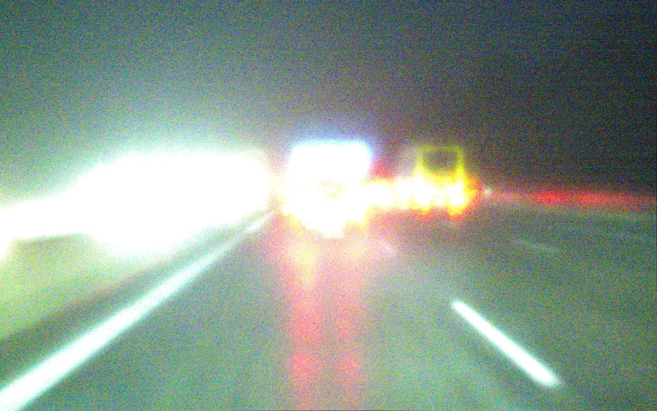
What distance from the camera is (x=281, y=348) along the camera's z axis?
1096cm

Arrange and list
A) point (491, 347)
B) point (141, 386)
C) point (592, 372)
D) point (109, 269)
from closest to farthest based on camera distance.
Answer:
point (141, 386)
point (592, 372)
point (491, 347)
point (109, 269)

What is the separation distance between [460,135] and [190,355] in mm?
60251

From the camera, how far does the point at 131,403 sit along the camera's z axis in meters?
8.14

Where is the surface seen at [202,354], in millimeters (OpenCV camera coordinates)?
(-1122, 1378, 10617)

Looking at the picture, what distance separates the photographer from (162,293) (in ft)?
53.4

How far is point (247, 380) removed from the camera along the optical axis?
29.7 feet

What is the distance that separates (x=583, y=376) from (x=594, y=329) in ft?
10.1

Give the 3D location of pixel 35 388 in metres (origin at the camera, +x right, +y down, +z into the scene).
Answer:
(-2.18, 1.39, 8.80)

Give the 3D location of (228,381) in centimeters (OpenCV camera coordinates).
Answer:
(-76, 138, 908)

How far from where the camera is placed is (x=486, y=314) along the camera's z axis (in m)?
13.6

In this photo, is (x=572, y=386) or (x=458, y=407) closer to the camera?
(x=458, y=407)

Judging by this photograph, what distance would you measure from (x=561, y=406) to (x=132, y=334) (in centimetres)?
536

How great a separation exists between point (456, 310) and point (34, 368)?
6779 mm

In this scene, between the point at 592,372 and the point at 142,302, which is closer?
the point at 592,372

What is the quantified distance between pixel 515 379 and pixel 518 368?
1223mm

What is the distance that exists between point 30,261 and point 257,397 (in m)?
5.44

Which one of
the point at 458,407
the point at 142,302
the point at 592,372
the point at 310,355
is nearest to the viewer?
the point at 458,407

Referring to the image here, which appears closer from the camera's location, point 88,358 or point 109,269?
point 88,358

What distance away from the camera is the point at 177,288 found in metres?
17.0

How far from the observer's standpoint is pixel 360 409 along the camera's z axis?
26.4ft

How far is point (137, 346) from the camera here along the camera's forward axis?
11076 millimetres

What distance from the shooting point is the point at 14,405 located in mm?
8149
